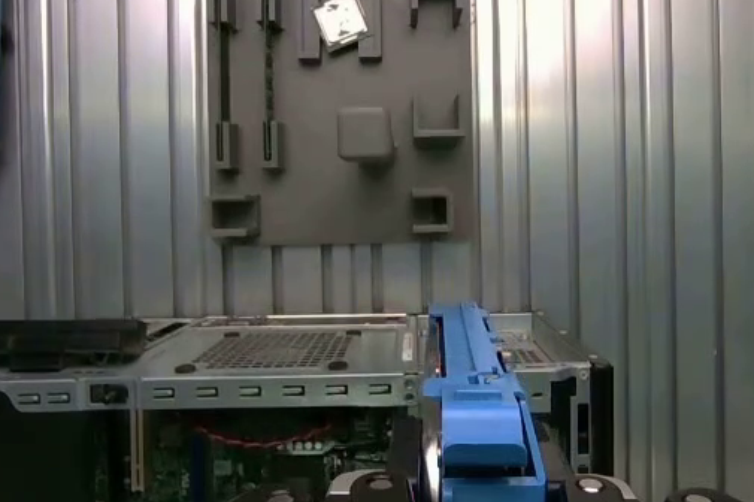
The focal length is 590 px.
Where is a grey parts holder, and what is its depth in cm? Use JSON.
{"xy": [342, 145], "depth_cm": 32.8}
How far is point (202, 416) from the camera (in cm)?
31.3
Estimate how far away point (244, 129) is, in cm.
46.0
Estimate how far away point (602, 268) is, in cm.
47.9
